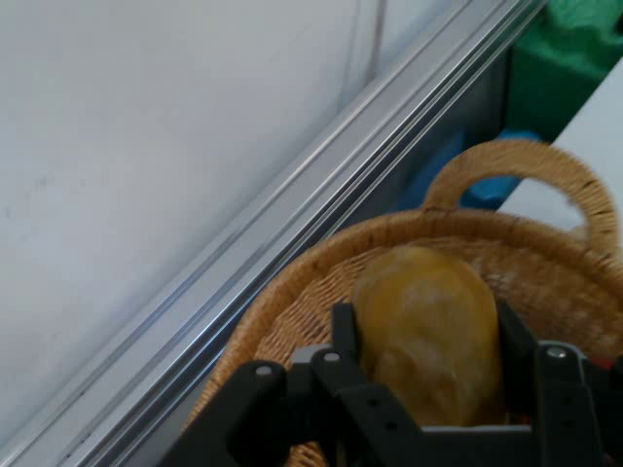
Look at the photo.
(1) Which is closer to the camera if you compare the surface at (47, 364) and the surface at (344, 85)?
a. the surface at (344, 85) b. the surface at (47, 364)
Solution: b.
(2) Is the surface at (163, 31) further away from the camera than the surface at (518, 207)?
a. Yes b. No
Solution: b.
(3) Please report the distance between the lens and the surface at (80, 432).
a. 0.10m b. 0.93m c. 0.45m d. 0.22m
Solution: c.
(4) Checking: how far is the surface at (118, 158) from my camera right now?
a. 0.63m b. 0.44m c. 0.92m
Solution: b.
